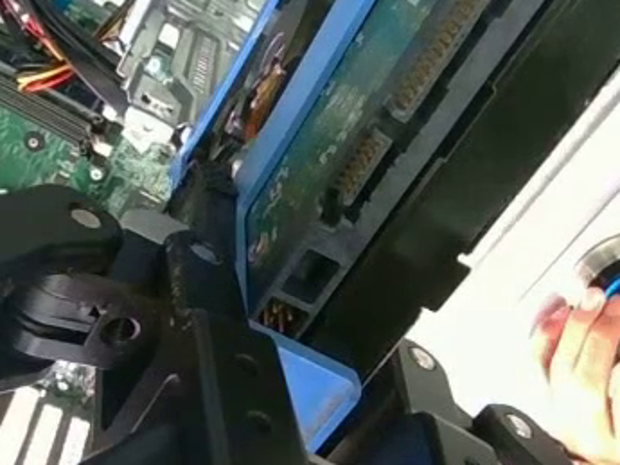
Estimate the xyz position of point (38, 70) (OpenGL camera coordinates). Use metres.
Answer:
(-0.119, 0.072, -0.307)

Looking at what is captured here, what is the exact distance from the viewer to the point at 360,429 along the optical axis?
0.119 metres

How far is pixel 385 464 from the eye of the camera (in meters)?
0.105

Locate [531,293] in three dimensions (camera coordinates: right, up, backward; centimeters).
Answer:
(14.3, -4.1, -48.4)

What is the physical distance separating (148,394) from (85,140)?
30.4 cm

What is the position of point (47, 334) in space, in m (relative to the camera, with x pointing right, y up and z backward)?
(-0.038, -0.015, -0.098)

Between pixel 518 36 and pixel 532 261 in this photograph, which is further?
pixel 532 261

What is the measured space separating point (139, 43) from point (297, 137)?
0.415 ft

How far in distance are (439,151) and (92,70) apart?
227 mm

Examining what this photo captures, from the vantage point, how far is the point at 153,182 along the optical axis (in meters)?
0.404

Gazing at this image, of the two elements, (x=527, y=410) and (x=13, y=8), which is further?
(x=527, y=410)

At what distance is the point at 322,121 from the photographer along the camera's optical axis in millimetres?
131

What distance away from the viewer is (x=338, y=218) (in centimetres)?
11.8

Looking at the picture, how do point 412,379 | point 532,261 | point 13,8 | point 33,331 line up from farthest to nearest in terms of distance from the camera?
point 532,261 → point 13,8 → point 412,379 → point 33,331

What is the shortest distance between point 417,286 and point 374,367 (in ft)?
0.055

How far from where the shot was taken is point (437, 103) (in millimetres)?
111

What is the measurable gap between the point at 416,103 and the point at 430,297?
0.109ft

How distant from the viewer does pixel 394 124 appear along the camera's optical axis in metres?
0.114

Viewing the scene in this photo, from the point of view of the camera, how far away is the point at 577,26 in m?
0.105

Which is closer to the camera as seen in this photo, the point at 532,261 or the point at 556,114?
the point at 556,114

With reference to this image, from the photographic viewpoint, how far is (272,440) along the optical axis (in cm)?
7.7

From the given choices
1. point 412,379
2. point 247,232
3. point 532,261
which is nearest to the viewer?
point 412,379

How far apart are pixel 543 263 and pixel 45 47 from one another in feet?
1.070
